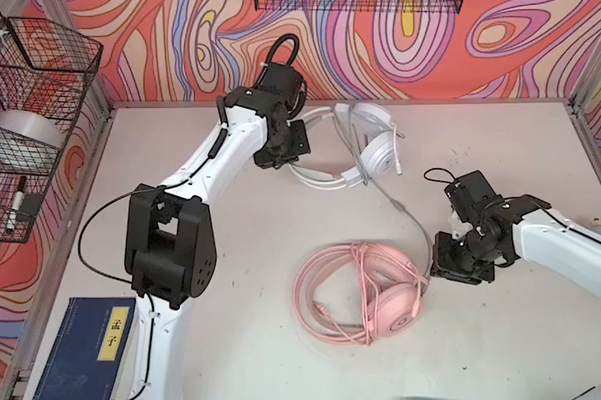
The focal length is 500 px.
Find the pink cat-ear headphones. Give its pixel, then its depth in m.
(393, 288), 0.828 m
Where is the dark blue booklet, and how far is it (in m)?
(81, 361), 0.830 m
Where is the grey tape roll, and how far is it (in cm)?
(31, 142), 71.3 cm
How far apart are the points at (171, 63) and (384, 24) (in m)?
0.510
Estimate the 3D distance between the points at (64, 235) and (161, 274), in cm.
58.4
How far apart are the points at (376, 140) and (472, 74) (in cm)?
46.5
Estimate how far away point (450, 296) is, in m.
0.922
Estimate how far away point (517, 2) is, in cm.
109.2
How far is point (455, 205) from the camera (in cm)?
76.8
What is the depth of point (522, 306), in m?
0.903
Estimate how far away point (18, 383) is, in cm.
83.5
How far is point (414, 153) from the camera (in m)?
1.160
